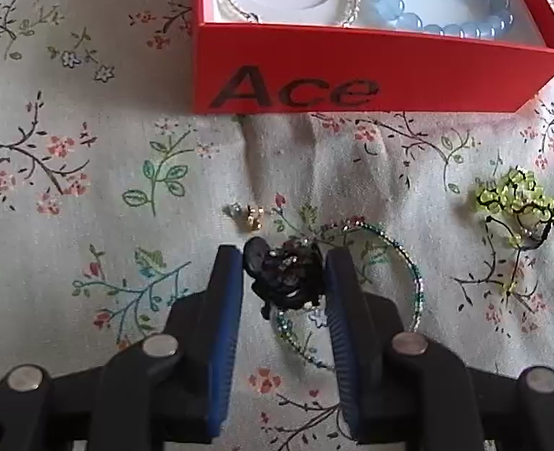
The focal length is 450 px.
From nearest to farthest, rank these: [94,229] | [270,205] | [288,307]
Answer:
[288,307]
[94,229]
[270,205]

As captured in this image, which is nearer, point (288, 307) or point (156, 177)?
point (288, 307)

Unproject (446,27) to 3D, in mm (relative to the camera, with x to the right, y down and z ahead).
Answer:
(75, -84, 172)

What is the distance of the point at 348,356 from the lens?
3.38 inches

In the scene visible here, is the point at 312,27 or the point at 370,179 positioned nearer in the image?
the point at 312,27

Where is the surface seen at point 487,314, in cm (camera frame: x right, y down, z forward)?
(8.9, 4.1, 17.4)

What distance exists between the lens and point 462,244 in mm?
185

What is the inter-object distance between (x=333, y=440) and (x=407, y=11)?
0.17 m

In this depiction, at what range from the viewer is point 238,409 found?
0.15 m

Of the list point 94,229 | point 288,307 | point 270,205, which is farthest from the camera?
point 270,205

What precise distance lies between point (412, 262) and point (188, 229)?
8.9 centimetres

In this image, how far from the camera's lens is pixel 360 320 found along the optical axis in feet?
0.30

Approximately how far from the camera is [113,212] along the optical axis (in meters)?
0.16

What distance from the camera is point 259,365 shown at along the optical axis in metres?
0.16

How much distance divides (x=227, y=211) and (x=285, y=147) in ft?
0.12

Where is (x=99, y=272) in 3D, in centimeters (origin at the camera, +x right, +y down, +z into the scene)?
(-6.6, 1.9, 15.8)

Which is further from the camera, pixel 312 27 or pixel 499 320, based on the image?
pixel 499 320

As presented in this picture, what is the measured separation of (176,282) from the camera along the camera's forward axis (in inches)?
6.42

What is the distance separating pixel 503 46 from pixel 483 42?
0.038ft

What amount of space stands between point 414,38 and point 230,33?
67 millimetres

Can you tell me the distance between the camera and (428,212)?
7.31 inches

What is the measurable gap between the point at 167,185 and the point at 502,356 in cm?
15.7

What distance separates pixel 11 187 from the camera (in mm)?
154
